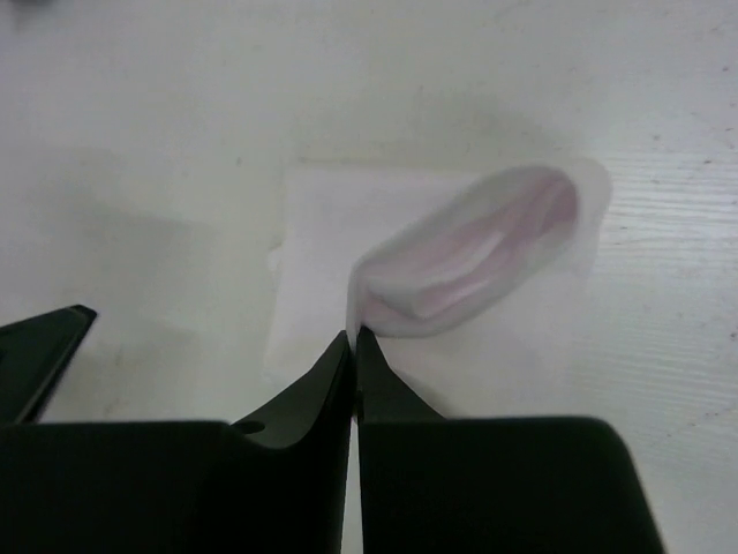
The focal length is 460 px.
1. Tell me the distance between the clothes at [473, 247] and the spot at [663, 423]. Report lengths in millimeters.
Roughly 134 millimeters
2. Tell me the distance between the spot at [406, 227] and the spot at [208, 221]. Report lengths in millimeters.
Roughly 162 millimeters
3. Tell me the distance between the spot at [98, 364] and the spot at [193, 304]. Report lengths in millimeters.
Roughly 121 millimeters
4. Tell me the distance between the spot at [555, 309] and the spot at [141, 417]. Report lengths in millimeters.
Roughly 332 millimeters
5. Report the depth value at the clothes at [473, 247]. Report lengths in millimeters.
Roughly 254 millimeters
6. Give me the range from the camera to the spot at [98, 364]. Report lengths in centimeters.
Roughly 39.4 centimeters
